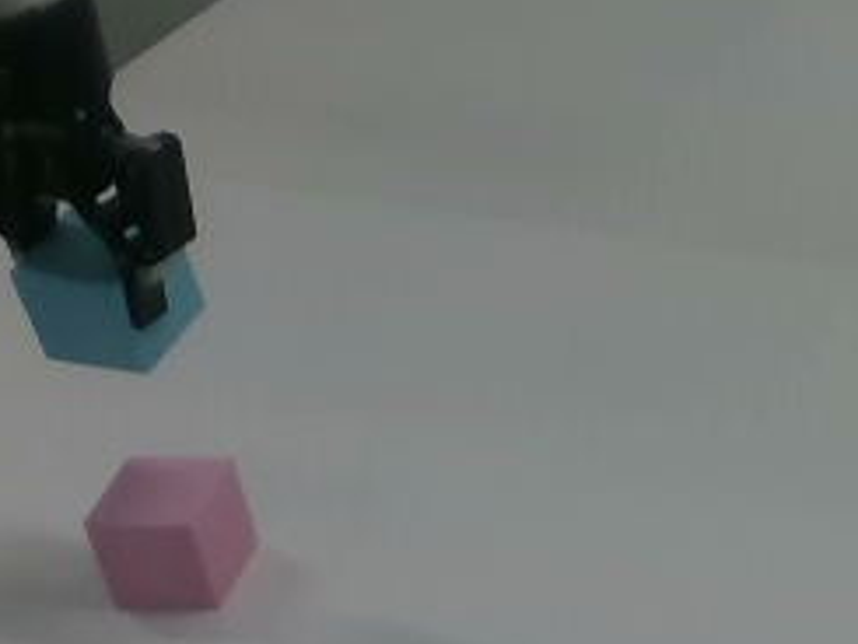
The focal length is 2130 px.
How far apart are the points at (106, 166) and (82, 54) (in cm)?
5.7
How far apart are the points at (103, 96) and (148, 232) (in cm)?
6.9
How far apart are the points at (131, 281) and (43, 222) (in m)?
0.072
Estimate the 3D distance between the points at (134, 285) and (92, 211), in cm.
4.6
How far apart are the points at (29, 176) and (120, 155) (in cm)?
6.0
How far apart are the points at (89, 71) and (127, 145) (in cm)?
3.9
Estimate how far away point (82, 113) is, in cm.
101.6
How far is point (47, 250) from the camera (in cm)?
109.9
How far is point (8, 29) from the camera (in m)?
0.994
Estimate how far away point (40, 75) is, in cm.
99.7
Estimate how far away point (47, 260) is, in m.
1.100
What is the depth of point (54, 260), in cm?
110.5
